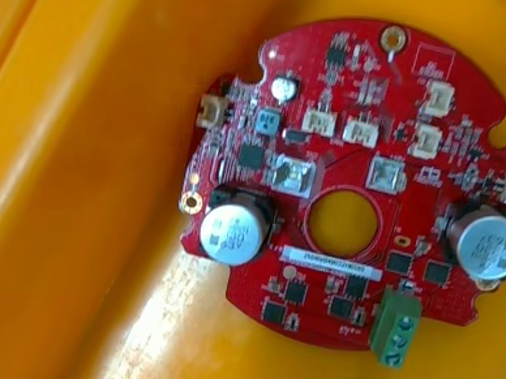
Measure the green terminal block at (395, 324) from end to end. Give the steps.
Physical size ≈ 1.9 cm
Endpoints: (382, 364), (405, 296)
Apparent size = √((405 − 382)² + (364 − 296)²) = 72 px
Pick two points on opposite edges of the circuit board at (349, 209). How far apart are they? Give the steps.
Physical size ≈ 9.0 cm
Endpoints: (313, 343), (400, 25)
Apparent size = √((400 − 313)² + (343 − 25)²) = 330 px
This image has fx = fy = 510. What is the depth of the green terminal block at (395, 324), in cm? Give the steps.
Distance = focal length × physical size / apparent size = 510 × 1.9 / 72 = 13.5 cm
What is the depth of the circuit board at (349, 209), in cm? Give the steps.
Distance = focal length × physical size / apparent size = 510 × 9.0 / 330 = 13.9 cm
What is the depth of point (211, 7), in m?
0.115
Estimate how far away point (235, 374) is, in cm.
15.1
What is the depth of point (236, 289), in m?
0.146
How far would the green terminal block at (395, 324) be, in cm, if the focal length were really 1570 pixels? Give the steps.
Distance = focal length × physical size / apparent size = 1570 × 1.9 / 72 = 41.4 cm
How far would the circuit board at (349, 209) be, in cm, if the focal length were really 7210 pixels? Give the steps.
Distance = focal length × physical size / apparent size = 7210 × 9.0 / 330 = 196.6 cm
